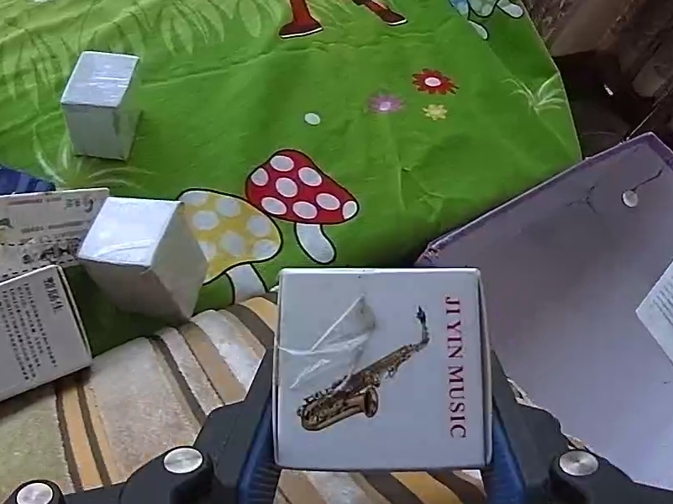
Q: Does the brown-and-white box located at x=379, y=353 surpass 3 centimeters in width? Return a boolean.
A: True
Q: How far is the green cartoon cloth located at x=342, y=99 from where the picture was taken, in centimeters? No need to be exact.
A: Around 34 centimeters.
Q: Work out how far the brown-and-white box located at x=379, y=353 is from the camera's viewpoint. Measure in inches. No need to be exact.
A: Close to 4 inches.
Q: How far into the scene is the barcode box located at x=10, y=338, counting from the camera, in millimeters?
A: About 150 millimeters.
